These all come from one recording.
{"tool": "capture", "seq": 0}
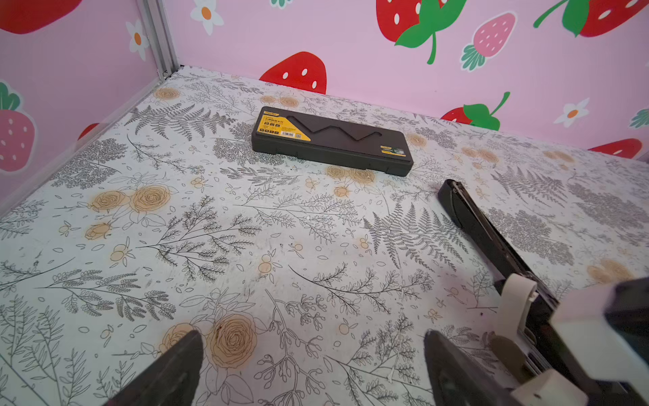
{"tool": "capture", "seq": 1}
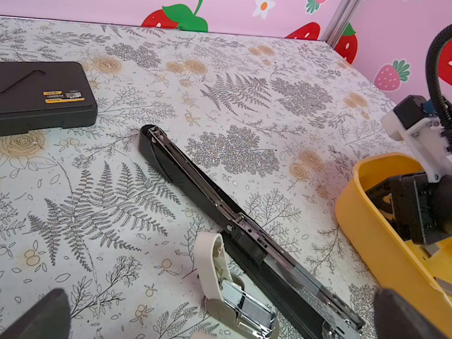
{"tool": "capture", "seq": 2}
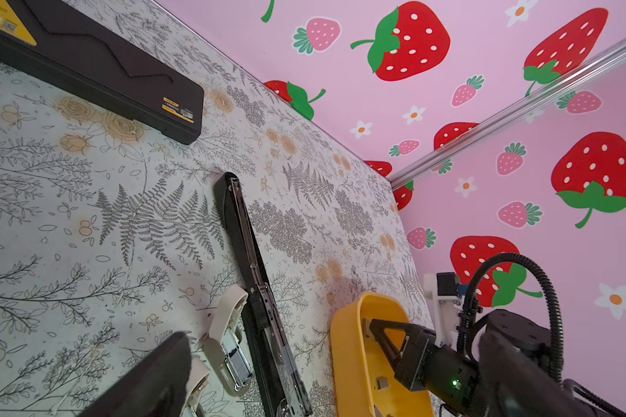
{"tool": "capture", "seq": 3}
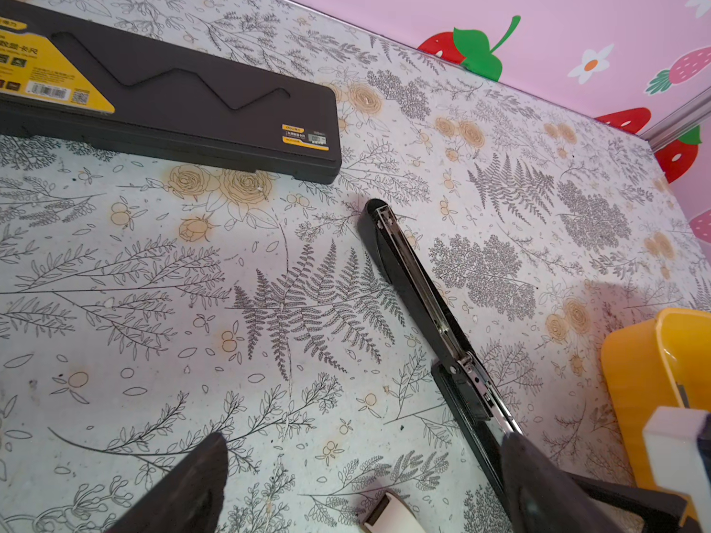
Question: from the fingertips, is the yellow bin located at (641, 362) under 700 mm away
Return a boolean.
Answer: true

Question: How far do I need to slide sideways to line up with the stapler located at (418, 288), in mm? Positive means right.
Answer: 43

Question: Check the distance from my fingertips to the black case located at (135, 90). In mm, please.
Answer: 272

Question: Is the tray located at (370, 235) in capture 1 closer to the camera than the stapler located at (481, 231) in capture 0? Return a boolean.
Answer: false

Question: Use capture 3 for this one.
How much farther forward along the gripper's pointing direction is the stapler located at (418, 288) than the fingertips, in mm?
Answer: 162

